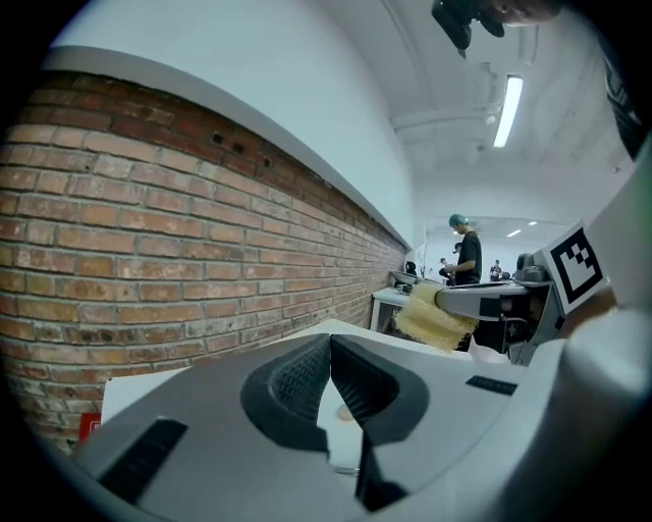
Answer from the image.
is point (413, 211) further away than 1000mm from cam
yes
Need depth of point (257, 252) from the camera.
I'd say 508mm.
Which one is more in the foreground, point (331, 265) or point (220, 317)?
Point (220, 317) is nearer the lens.
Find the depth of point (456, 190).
Point (456, 190) sits about 2434mm away.
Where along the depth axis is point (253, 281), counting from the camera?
Roughly 500mm.
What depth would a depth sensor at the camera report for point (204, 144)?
Somewhere near 315mm.
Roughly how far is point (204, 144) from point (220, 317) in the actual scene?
Somewhere around 529mm.
